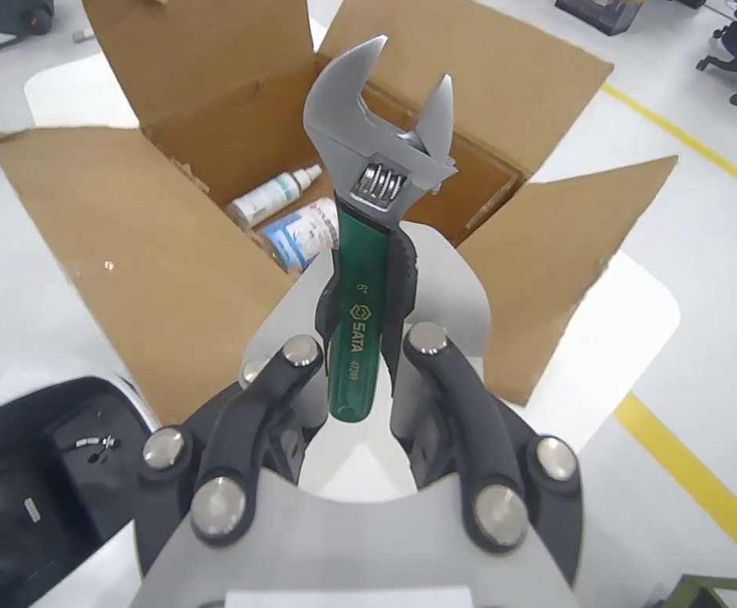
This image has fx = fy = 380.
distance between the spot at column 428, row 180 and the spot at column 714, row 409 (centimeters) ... 144.5
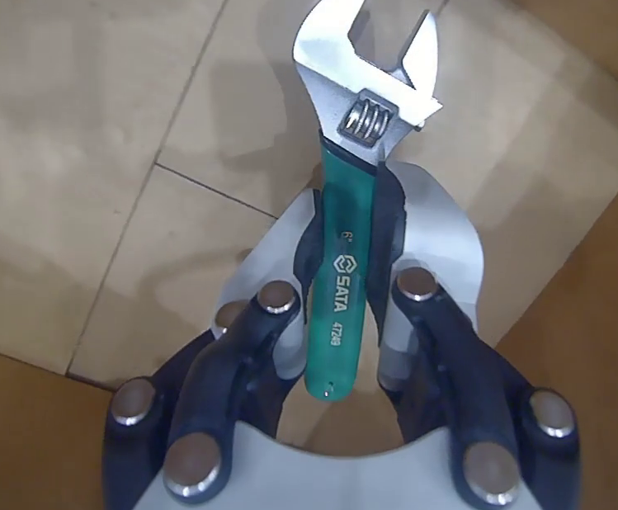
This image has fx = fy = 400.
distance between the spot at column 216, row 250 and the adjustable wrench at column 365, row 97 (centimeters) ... 8.9
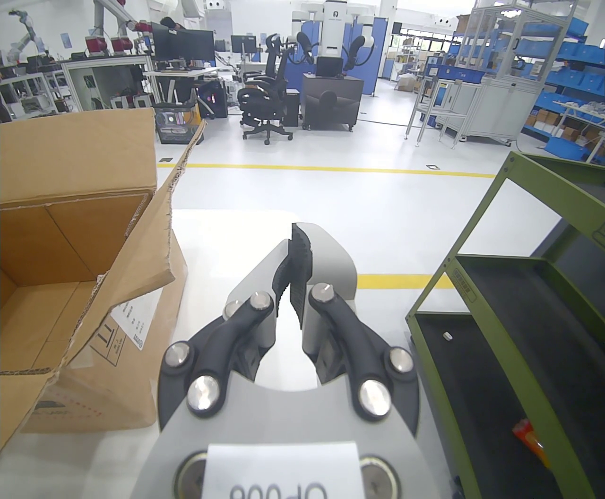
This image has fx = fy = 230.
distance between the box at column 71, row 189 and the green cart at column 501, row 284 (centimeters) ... 98.4
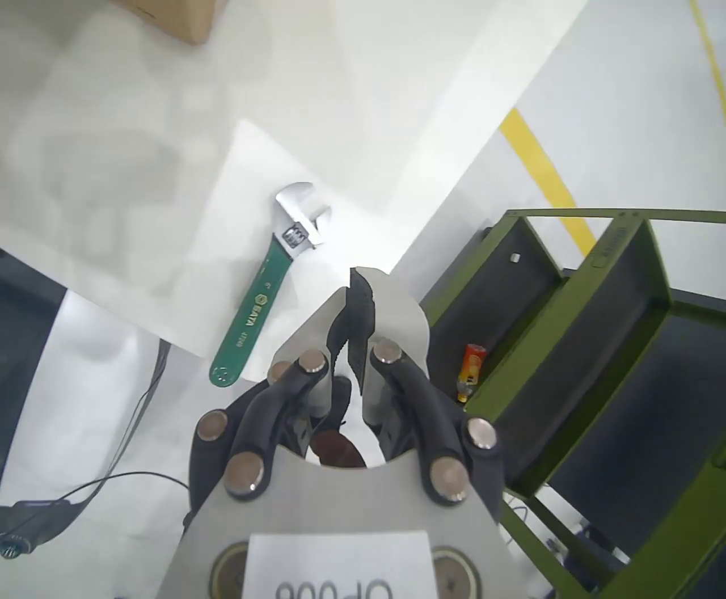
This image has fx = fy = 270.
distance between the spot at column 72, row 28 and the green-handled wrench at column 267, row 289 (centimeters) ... 18.5
